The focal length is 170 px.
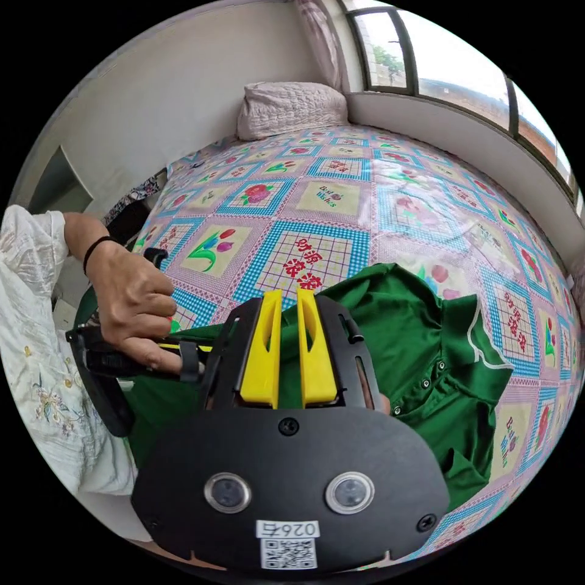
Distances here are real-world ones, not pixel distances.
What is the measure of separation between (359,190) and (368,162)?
0.986 ft

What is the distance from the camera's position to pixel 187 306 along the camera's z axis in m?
0.341

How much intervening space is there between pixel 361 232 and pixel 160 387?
1.795ft

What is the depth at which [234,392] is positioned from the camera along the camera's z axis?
59 mm

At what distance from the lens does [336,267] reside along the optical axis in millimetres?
325

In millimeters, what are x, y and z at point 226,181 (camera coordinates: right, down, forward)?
(-326, -555, 687)

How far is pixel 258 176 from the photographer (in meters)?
0.633

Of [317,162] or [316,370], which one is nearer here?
[316,370]

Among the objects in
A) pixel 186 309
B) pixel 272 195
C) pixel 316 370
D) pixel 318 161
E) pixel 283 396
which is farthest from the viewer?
pixel 318 161

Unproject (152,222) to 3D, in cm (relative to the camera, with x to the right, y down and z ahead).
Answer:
(-76.5, -39.7, 68.6)

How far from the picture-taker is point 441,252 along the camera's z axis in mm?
296

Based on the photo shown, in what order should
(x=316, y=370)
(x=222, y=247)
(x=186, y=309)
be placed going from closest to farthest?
(x=316, y=370), (x=186, y=309), (x=222, y=247)

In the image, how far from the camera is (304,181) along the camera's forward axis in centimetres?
53.2

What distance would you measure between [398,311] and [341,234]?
8.40 inches

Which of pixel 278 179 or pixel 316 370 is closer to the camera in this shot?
pixel 316 370

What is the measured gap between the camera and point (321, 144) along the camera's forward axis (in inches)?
31.10

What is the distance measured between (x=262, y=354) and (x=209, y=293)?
32.7 centimetres

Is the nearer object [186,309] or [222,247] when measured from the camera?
[186,309]

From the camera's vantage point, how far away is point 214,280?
36.6 centimetres

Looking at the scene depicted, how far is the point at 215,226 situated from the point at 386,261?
0.490 metres

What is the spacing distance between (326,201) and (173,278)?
48.1 cm

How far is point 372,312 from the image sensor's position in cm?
25.5

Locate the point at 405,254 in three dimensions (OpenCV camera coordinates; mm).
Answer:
(237, -87, 311)
